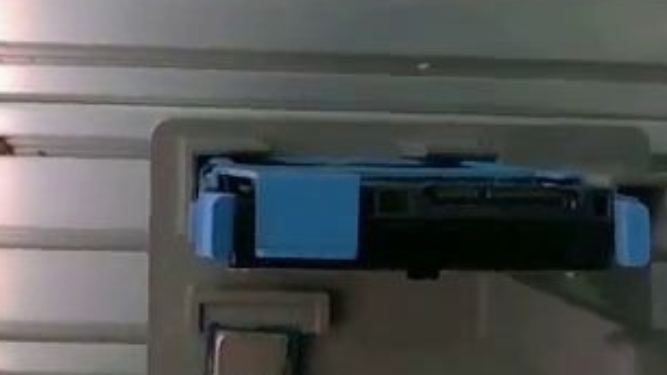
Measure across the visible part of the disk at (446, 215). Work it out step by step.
Real size ≈ 11.3 cm
Opposite edges: (192, 212), (648, 219)
Size in pixels = √((648 − 192)² + (219 − 212)²) = 456 px
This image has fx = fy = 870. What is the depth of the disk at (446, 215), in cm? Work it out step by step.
Distance from the camera = focal length × real size / size in pixels = 870 × 11.3 / 456 = 21.6 cm
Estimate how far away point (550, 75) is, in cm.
38.5
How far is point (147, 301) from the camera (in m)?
0.374
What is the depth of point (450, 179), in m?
0.250
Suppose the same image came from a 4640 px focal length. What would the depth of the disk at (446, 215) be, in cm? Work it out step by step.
Distance from the camera = focal length × real size / size in pixels = 4640 × 11.3 / 456 = 115.0 cm
